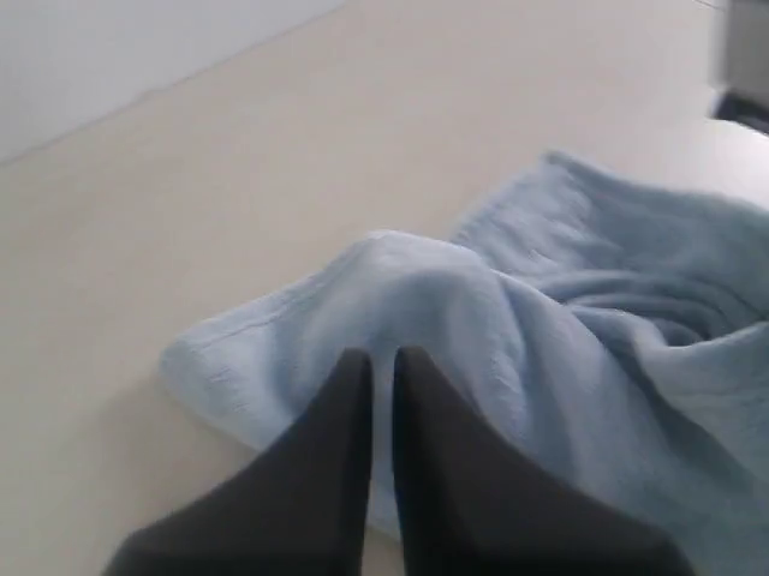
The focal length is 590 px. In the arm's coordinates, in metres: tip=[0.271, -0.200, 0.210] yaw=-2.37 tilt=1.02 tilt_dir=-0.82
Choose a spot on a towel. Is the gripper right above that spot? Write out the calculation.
Towel: at (591, 306)
Spot straight below the gripper: below the image
Gap right in the image ~ 0.139 m
Gap up in the image ~ 0.161 m
Image right, in the arm's axes = (cos(yaw), sin(yaw)) = (cos(-2.37), sin(-2.37)) = (-0.717, -0.697)
Image up, in the arm's axes = (-sin(yaw), cos(yaw)) = (0.697, -0.717)
Move = gap right * image right + gap up * image up = 0.139 * (-0.717, -0.697) + 0.161 * (0.697, -0.717) = (0.013, -0.212) m
Target = tip + move = (0.271, -0.200) + (0.013, -0.212) = (0.284, -0.412) m
Length of the move = sqrt(0.013**2 + (-0.212)**2) = 0.212 m
Lined up (within 0.02 m)? 0.212 >= 0.02, so no
